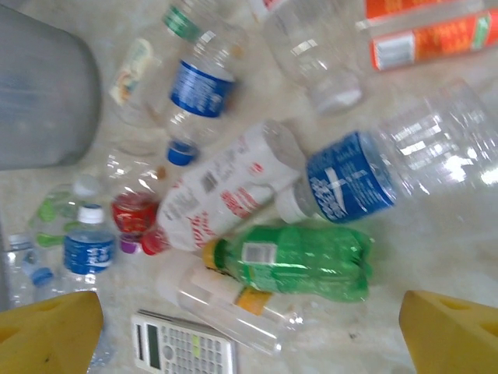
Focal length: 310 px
Q1. If the picture were flipped upside down, would the grey calculator be above the green bottle located at (303, 261)? Return JSON.
A1. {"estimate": "yes"}

Q2. If a torch held at the camera lights two identical objects, which ends up lit more weakly, the blue-labelled bottle located at (350, 179) or the grey calculator? Return JSON.
A2. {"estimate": "the grey calculator"}

Q3. After mirroring the image left-to-right, on which side of the gripper, right or left, would the grey calculator sit? Return JSON.
A3. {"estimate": "right"}

Q4. In a camera frame with z pointing forward, is the z-offset from the green bottle located at (303, 261) to the grey calculator positive or negative? Return JSON.
A4. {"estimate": "positive"}

Q5. If the image were flipped vertically, which would be further left, the green bottle located at (303, 261) or the grey calculator? Return JSON.
A5. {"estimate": "the grey calculator"}

